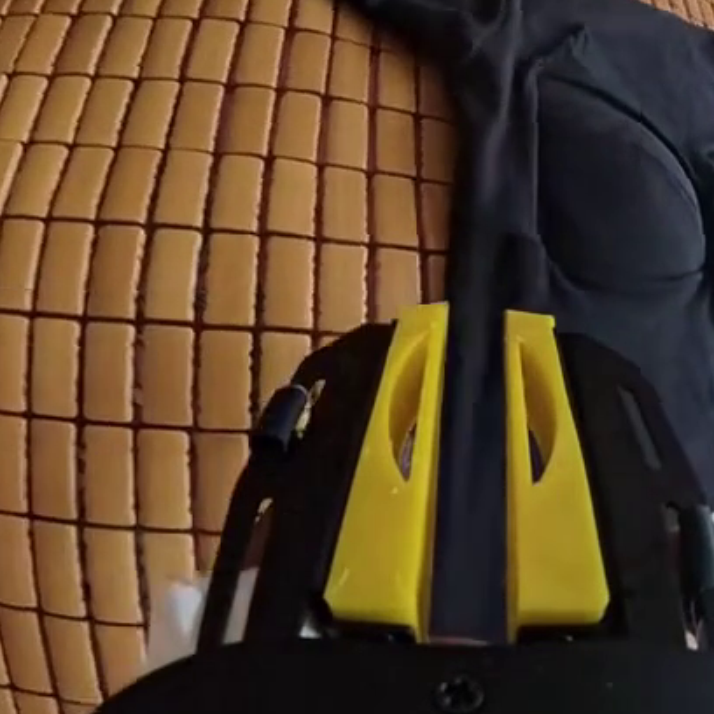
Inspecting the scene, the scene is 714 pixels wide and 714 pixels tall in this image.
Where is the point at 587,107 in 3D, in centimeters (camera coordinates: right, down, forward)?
(14.1, -15.9, 26.4)

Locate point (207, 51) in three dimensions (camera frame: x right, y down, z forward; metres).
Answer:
(-0.094, -0.167, 0.247)

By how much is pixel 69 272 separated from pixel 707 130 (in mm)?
461

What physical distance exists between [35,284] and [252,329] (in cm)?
11.1

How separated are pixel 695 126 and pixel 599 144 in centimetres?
15.0

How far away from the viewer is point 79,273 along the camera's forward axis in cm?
22.0

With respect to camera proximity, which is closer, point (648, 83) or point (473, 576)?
point (473, 576)

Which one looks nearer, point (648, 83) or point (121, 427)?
point (121, 427)

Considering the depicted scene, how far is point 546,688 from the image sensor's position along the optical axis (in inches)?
1.86

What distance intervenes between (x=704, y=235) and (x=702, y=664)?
334 mm

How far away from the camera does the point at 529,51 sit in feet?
0.891

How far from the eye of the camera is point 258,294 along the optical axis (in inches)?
9.18

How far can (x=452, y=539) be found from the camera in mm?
218

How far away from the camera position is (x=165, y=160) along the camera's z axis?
0.236 metres

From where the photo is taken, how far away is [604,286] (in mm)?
250

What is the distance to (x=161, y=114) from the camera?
238mm

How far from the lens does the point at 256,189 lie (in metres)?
0.240

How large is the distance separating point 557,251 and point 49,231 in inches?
10.38

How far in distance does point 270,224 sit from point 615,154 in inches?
8.12

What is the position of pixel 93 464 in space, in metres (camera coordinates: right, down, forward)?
(-0.120, 0.049, 0.210)
